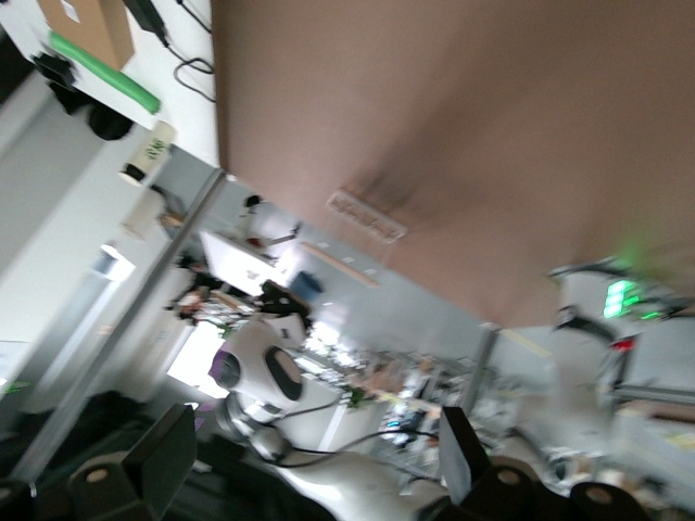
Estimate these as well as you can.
Operator: Find the depth of the table @ (456, 130). Tell me briefly.
Robot: The distance from the camera to the table @ (456, 130) is 757 millimetres.
Operator: Of pixel (427, 186) and pixel (77, 53), which is a longer way from the camera? Tell me briefly.
Robot: Comparing how far pixel (427, 186) and pixel (77, 53) are from the camera, the farther is pixel (77, 53).
Operator: What's the depth of the rack @ (366, 214) in this frame? Tell me briefly.
Robot: The rack @ (366, 214) sits 1226 millimetres from the camera.
Operator: From the table @ (456, 130), how far is the rack @ (366, 214)? Tell me briefly.
Robot: Taking depth into account, the table @ (456, 130) and the rack @ (366, 214) are 501 millimetres apart.
